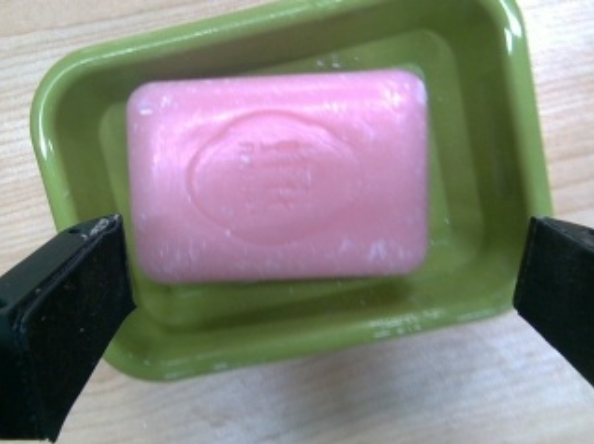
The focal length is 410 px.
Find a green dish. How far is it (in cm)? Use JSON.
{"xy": [202, 329], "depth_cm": 12.2}
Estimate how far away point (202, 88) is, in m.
0.098
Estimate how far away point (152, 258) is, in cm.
10.1
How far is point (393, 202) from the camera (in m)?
0.098
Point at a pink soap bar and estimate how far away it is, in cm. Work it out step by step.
Location: (279, 159)
Edge pixels: (131, 183), (426, 171)
Size in pixels = √((426 - 131)² + (183 - 171)²) = 295 px
Real size ≈ 7.3 cm
Depth = focal length × real size / size in pixels = 410 × 7.3 / 295 = 10.1 cm
